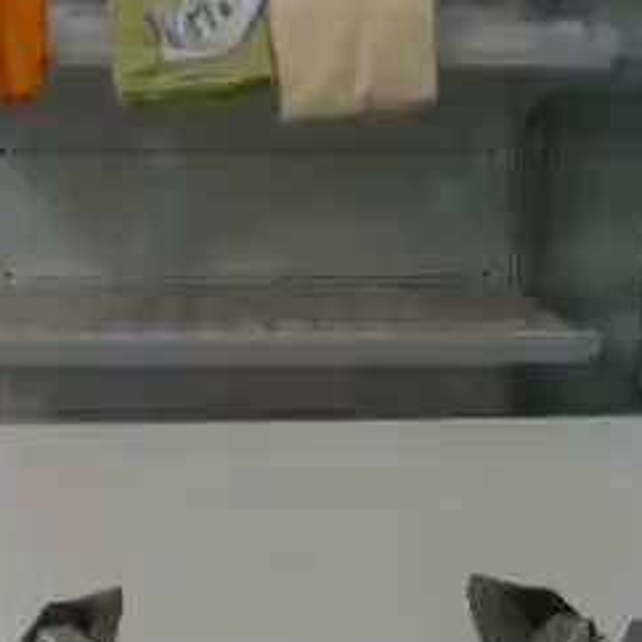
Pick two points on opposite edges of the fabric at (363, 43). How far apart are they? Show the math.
Physical size: about 18.6 cm
Opposite edges: (276, 51), (434, 38)
Size in pixels = sqrt((434 - 276)^2 + (51 - 38)^2) = 159 px
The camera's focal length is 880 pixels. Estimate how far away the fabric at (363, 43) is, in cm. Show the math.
Depth = focal length * physical size / size in pixels = 880 * 18.6 / 159 = 102.9 cm
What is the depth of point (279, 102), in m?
1.026
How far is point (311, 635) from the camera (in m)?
0.340
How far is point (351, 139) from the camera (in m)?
1.409
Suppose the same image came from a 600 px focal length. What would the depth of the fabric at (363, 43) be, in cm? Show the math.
Depth = focal length * physical size / size in pixels = 600 * 18.6 / 159 = 70.2 cm
